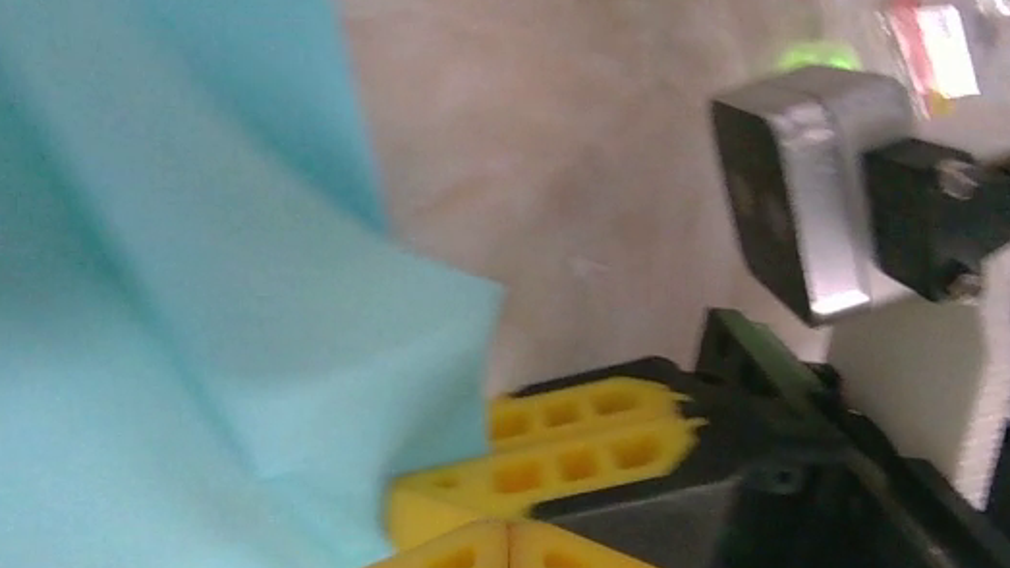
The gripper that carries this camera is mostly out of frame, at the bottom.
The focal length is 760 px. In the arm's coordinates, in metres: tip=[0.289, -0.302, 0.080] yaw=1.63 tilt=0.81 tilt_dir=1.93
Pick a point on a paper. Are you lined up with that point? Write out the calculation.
Paper: at (174, 364)
Where the gripper would land if it went straight down: (259, 410)
Offset right in the picture ≈ -0.013 m
Offset up in the picture ≈ 0.012 m
Picture right, in the arm's axes = (cos(yaw), sin(yaw)) = (cos(1.63), sin(1.63)) = (-0.059, 0.998)
Picture up, in the arm's axes = (-sin(yaw), cos(yaw)) = (-0.998, -0.059)
Move = offset right × picture right + offset up × picture up = -0.013 × (-0.059, 0.998) + 0.012 × (-0.998, -0.059) = (-0.011, -0.014) m
Goal = tip + move = (0.289, -0.302) + (-0.011, -0.014) = (0.278, -0.316) m
Distance to move = √((-0.011)² + (-0.014)²) = 0.018 m
Lined up (within 0.02 m)? 0.018 < 0.02, so yes
